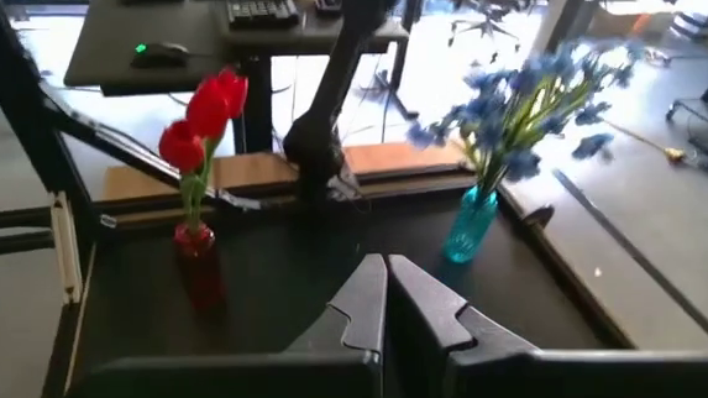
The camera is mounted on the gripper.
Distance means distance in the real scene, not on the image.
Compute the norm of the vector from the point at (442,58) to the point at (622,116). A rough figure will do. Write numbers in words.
one hundred forty-two centimetres

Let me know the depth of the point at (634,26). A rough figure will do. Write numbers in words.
three hundred ninety-nine centimetres

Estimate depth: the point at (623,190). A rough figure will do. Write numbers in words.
two hundred thirty-three centimetres

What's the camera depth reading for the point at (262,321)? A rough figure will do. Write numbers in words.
fifty-six centimetres

